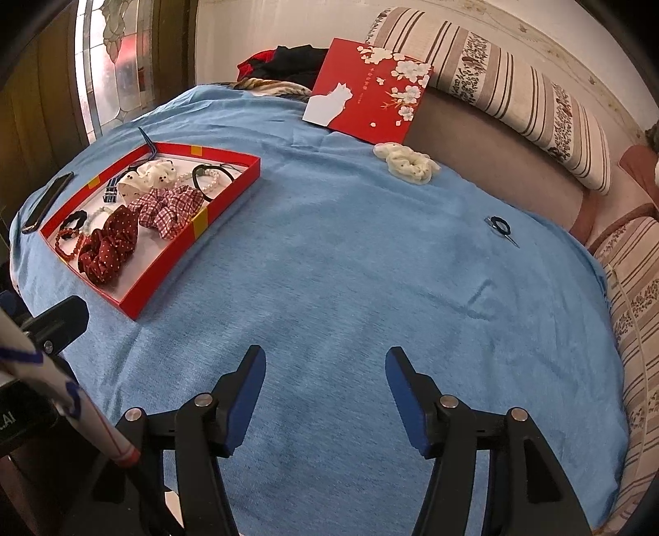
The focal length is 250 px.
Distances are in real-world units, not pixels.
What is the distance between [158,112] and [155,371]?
2.288ft

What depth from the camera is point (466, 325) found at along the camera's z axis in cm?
25.1

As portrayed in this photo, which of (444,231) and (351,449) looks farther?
(444,231)

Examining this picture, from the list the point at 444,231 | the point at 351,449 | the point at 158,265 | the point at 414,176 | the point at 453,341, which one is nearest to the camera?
the point at 351,449

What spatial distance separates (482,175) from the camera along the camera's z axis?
1.652ft

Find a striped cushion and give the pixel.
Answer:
[515, 94]

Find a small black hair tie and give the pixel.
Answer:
(500, 226)

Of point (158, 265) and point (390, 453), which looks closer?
point (390, 453)

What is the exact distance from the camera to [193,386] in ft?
0.550

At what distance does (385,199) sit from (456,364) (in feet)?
0.805

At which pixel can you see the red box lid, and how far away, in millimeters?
(367,89), 422 millimeters

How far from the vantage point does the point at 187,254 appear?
0.240 meters

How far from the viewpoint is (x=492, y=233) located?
37.0 cm

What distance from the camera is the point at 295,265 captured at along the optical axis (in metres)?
0.258

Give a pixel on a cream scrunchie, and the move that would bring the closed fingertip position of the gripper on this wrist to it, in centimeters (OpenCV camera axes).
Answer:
(406,161), offset (14.5, -25.8, 27.4)

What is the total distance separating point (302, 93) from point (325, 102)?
0.533 ft

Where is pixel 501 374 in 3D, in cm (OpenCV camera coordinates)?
(19.7, 10.1, 21.9)

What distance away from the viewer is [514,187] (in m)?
0.478

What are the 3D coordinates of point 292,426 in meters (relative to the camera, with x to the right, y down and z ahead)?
(-0.025, 0.106, 0.166)

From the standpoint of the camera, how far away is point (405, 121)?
1.432 feet

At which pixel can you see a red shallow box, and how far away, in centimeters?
(152, 278), 19.7 centimeters

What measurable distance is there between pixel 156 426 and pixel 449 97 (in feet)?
2.336
